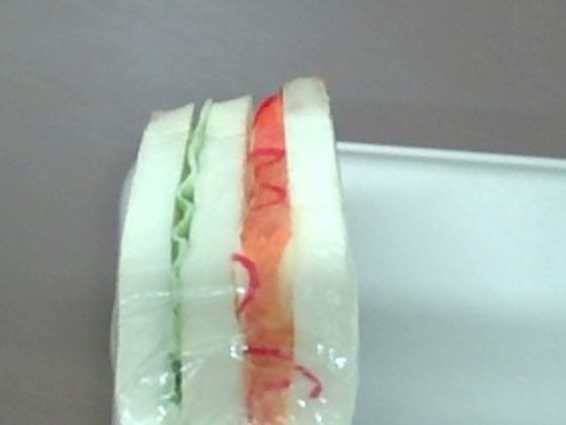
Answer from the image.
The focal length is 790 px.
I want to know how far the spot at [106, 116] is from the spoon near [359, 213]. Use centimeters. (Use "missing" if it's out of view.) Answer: missing
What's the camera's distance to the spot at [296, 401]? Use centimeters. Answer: The scene depth at the spot at [296, 401] is 13.8 centimetres.
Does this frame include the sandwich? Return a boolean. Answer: True
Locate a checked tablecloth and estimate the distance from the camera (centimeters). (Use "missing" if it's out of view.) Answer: missing
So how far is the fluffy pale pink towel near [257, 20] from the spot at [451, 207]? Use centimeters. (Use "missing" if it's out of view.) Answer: missing
